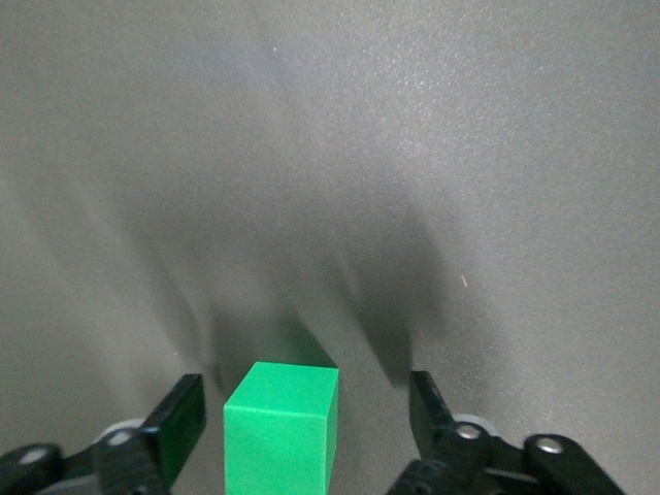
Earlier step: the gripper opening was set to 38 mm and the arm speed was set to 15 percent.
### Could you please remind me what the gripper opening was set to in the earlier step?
The gripper opening was set to 38 mm.

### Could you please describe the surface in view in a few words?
A plain grey, slightly speckled surface

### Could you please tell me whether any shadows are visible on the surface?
Yes, there are dark shadows on the surface.

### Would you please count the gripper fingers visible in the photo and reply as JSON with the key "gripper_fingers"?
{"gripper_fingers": 2}

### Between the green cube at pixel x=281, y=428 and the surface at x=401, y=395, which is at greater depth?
The surface at x=401, y=395.

